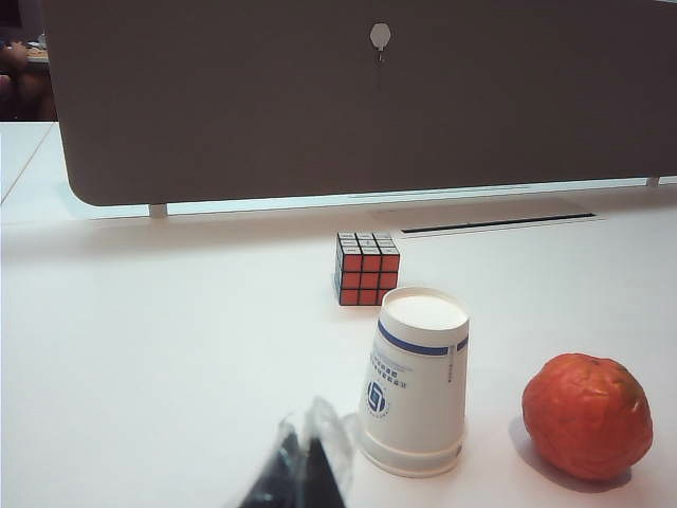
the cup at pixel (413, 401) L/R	Right.
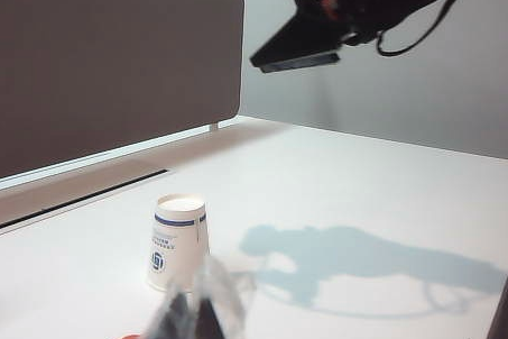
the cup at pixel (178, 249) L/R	Left.
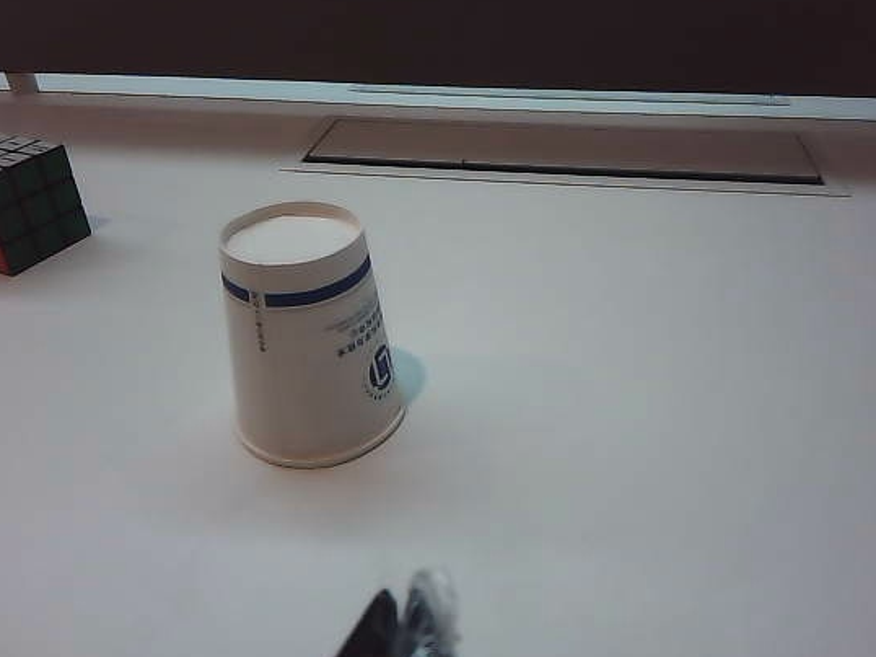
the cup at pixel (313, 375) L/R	Left.
